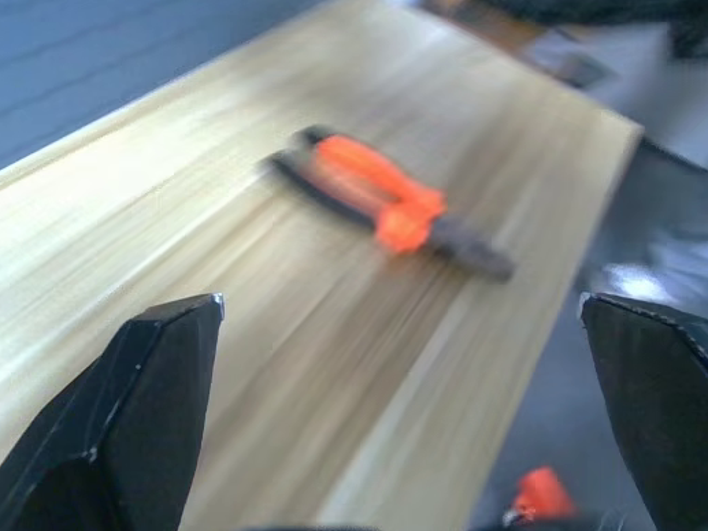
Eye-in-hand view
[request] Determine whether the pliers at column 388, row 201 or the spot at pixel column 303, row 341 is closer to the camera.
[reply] the spot at pixel column 303, row 341
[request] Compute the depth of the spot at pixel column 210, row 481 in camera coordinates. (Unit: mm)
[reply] 217 mm
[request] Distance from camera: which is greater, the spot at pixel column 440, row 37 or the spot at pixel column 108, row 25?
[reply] the spot at pixel column 440, row 37
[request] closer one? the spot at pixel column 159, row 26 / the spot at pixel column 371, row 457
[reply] the spot at pixel column 371, row 457
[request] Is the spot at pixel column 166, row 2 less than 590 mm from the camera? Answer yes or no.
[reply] yes
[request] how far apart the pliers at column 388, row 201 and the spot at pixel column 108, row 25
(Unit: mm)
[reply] 186 mm
